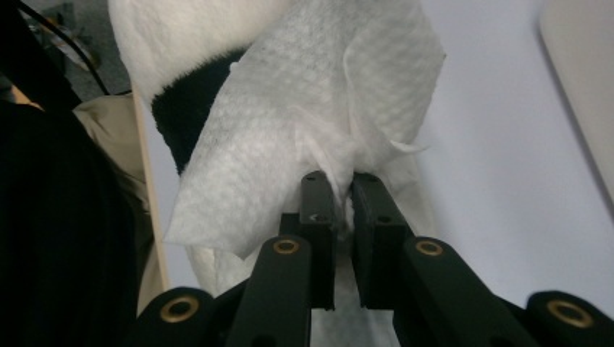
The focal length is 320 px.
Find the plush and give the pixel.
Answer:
(144,44)

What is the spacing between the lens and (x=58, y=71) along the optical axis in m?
0.500

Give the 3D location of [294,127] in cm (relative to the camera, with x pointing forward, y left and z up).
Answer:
(10.9, 0.4, 1.6)

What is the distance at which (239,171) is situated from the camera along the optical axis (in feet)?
0.337

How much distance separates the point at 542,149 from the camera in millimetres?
233

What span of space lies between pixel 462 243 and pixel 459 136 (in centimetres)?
8.1

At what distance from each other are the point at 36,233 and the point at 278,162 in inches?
11.50

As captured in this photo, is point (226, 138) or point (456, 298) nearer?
point (456, 298)

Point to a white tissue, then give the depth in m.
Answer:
(290, 123), 0.109 m

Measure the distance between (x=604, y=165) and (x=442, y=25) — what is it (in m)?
0.164

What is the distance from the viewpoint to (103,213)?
1.043 feet

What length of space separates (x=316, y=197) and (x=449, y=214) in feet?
0.543

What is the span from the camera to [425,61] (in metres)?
0.096

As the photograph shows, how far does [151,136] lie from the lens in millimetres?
254

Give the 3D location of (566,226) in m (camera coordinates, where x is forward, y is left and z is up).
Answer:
(0.213, -0.177, -0.036)

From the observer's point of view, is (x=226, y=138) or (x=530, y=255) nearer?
(x=226, y=138)

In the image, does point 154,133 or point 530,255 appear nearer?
point 530,255

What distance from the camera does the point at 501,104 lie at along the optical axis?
0.247 meters

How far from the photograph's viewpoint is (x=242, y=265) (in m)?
0.111
